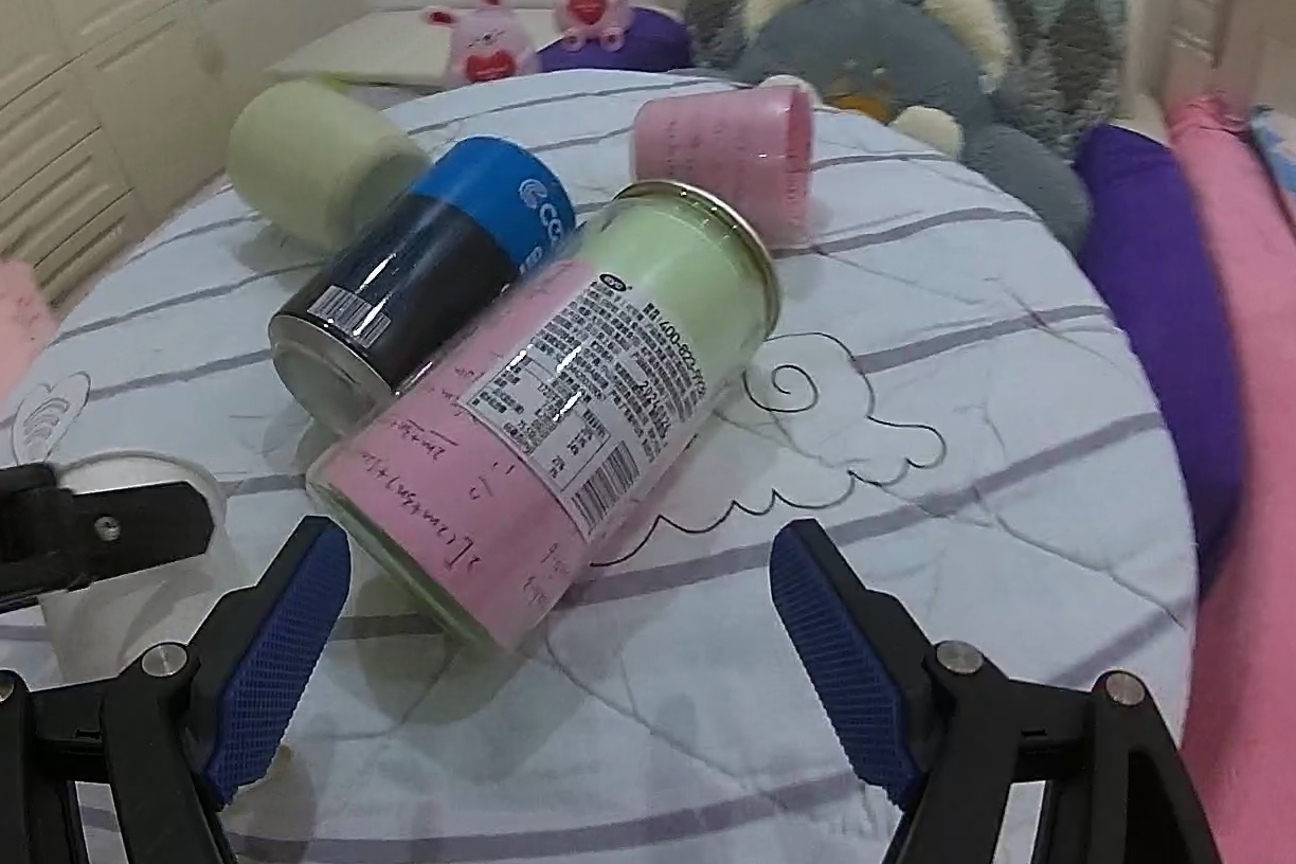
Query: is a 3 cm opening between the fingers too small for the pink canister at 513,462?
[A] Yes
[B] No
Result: [A] Yes
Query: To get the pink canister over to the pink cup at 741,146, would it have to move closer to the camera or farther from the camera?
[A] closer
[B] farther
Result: [B] farther
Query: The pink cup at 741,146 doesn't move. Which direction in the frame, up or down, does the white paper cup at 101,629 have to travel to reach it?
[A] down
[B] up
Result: [B] up
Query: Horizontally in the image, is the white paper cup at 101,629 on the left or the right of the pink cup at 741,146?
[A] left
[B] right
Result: [A] left
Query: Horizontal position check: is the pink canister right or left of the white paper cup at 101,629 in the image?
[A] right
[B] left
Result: [A] right
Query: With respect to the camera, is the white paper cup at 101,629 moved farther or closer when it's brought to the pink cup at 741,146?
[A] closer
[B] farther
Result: [B] farther
